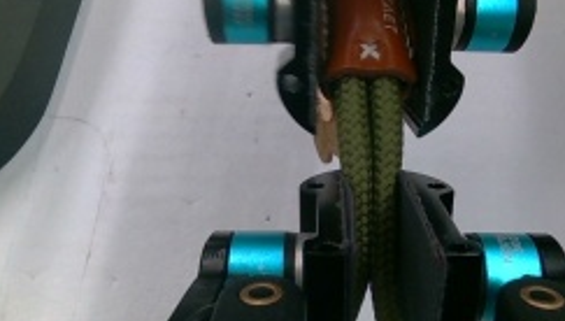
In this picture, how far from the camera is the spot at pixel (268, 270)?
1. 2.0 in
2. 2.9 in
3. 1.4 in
2. 2.9 in
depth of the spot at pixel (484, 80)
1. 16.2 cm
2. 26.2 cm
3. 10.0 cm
2. 26.2 cm
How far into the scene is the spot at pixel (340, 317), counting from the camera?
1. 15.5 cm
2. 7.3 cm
2. 7.3 cm
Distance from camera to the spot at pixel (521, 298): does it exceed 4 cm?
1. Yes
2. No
1. Yes
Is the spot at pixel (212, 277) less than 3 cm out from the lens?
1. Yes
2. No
2. No
